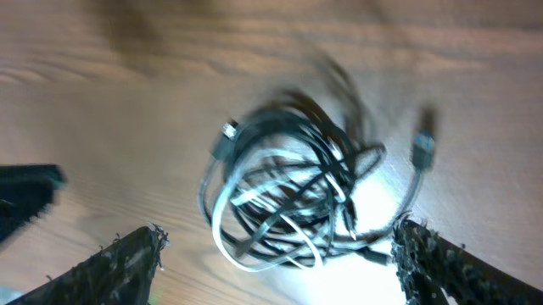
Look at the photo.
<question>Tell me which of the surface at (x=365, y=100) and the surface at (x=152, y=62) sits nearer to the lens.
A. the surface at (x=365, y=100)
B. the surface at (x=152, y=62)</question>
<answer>A</answer>
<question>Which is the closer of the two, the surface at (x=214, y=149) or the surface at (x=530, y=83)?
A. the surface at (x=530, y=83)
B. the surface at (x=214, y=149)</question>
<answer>A</answer>
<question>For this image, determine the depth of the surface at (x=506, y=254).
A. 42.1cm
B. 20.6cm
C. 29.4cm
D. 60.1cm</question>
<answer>B</answer>
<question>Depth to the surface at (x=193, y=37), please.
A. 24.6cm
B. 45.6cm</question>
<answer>A</answer>
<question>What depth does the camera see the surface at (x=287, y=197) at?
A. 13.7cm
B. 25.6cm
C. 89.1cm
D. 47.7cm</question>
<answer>B</answer>
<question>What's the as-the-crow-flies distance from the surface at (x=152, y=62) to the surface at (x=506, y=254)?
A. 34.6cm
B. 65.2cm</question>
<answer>A</answer>
